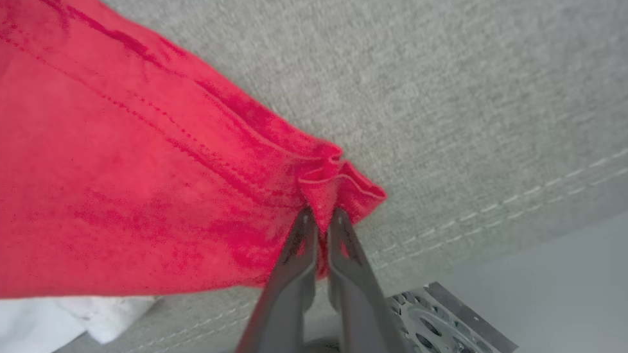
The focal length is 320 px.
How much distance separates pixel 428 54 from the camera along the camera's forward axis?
0.101 meters

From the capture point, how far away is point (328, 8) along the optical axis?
101 mm

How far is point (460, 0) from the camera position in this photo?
9.6 centimetres

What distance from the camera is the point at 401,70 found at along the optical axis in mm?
103

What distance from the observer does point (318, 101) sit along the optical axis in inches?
4.28

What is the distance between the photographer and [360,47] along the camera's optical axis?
104mm

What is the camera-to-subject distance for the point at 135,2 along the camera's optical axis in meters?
0.113

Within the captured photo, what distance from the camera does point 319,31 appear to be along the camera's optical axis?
0.104 meters

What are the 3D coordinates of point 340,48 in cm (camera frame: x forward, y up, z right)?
(10.5, 4.2, 0.9)

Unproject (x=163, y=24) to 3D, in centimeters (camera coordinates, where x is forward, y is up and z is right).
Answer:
(11.2, 5.4, -5.4)

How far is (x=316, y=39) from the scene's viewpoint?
10.5 centimetres
